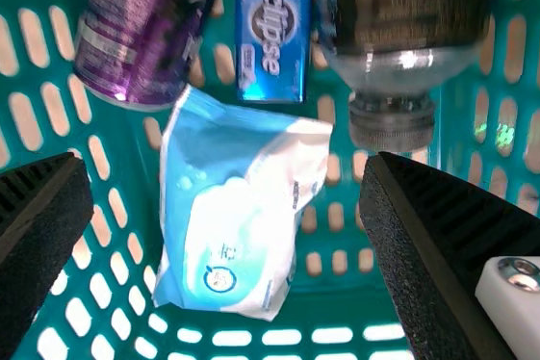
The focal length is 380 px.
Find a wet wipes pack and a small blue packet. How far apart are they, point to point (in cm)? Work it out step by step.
Wet wipes pack: at (228, 237), depth ≈ 19.8 cm
Small blue packet: at (273, 21), depth ≈ 18.5 cm
Difference in the image plane ≈ 11.2 cm
Depth difference = 19.8 - 18.5 = 1.3 cm
Straight-line distance = √(difference in the image plane² + depth difference²) = √(11.2² + 1.3²) = 11.3 cm
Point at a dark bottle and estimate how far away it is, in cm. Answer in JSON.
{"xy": [393, 119], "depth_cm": 16.6}
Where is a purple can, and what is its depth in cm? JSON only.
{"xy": [146, 3], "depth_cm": 15.6}
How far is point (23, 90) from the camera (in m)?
0.163
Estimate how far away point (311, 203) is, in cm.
24.5
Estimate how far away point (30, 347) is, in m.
0.158
